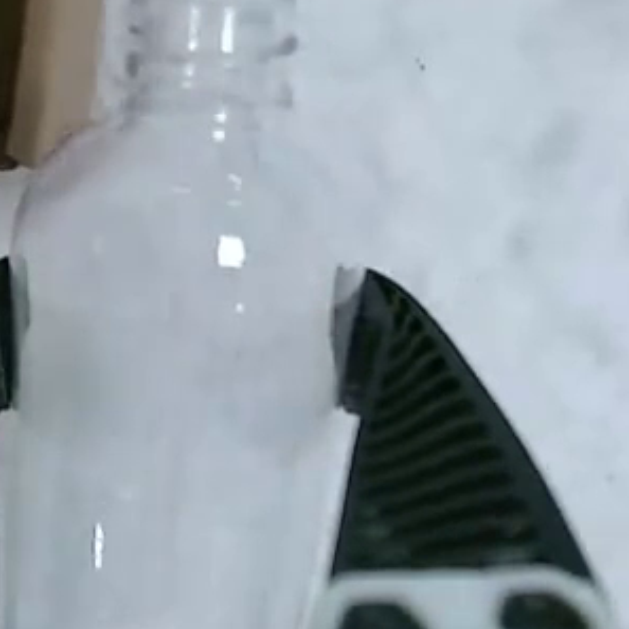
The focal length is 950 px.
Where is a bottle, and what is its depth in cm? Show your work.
Location: (176, 263)
Edges: (19, 336), (332, 348)
Size in the image = sqrt((332 - 19)^2 + (348 - 336)^2) = 313 px
Physical size: about 4.2 cm
Distance from the camera = focal length * physical size / size in the image = 950 * 4.2 / 313 = 12.7 cm
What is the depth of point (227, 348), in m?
0.12
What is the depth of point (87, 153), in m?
0.13
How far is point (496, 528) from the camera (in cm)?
8.9
